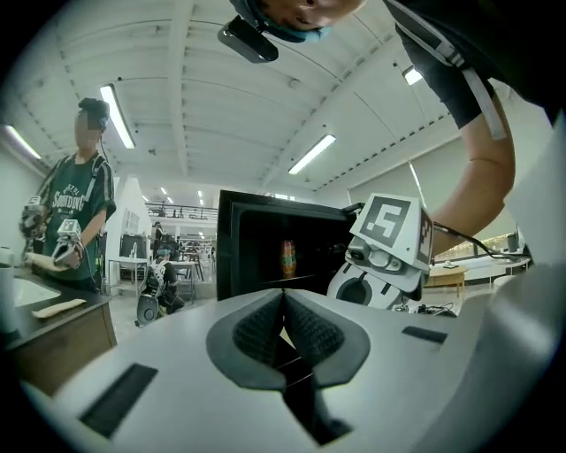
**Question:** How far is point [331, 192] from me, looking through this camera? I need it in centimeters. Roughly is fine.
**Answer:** 448

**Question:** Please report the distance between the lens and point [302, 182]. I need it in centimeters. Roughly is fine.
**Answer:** 450

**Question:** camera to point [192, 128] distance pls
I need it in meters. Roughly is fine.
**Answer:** 1.91

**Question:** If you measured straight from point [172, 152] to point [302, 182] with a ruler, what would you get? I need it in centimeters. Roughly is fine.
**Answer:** 389

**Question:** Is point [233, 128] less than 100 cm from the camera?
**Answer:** No

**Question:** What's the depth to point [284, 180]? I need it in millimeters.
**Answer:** 4276

